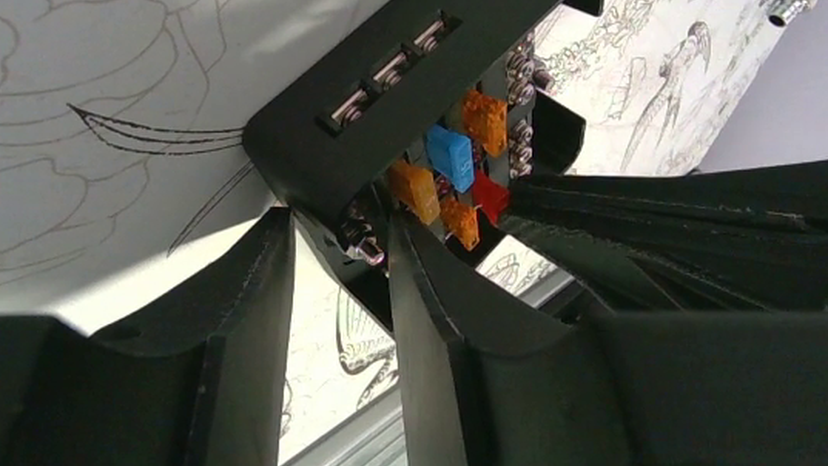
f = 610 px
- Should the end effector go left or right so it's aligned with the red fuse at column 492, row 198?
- Going by the photo, right.
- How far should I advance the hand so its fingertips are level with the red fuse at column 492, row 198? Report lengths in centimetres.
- 1.1 centimetres more.
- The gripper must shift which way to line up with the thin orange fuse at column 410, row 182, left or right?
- Right, I think.
